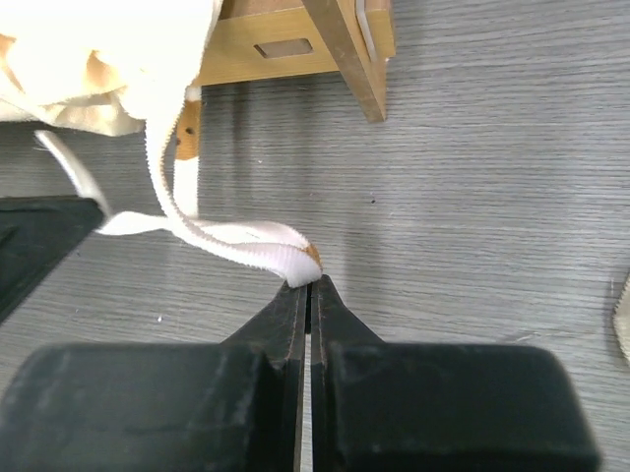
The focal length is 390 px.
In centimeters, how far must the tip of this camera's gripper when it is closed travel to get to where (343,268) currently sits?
7.1

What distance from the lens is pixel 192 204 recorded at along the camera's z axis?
0.597 feet

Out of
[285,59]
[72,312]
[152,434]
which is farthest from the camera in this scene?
[72,312]

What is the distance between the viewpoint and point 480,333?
198mm

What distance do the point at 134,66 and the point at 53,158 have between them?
0.664ft

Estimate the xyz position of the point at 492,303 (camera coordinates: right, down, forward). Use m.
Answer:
(0.090, 0.035, 0.197)

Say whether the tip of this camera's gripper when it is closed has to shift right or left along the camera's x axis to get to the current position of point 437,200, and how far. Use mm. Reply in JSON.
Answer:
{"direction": "right", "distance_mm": 67}

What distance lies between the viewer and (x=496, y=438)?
30 mm

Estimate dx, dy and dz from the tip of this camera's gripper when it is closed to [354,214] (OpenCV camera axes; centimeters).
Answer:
(2.4, -3.0, 6.7)

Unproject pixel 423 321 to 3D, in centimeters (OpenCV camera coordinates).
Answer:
(5.7, 4.6, 20.6)

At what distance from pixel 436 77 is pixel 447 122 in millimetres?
25

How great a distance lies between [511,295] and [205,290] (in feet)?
0.577

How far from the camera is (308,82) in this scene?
0.223 metres

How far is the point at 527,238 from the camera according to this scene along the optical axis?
0.630 feet

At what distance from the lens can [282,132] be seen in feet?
0.748

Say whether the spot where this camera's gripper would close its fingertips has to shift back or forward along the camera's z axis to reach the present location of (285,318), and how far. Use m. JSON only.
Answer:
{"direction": "back", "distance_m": 0.052}

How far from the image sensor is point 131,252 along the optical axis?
0.848 feet

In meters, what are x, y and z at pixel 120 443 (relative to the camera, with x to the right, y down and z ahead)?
(-0.015, 0.016, 0.030)

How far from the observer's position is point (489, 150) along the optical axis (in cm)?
19.6

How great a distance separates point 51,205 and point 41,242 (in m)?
0.017

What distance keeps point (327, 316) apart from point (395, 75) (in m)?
0.160

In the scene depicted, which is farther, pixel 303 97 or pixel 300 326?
pixel 303 97

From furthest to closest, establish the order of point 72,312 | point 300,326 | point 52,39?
point 72,312, point 52,39, point 300,326

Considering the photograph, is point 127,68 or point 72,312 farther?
point 72,312

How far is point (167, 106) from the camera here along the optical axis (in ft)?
0.393

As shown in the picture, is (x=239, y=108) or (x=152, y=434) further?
(x=239, y=108)
